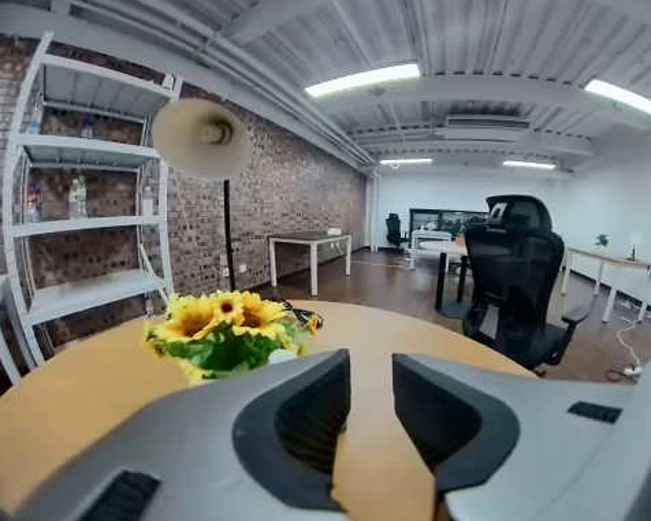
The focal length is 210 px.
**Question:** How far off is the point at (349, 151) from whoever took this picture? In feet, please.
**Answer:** 14.2

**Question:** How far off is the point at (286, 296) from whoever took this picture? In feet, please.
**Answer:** 8.8

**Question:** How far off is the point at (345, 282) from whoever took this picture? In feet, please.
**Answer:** 10.6

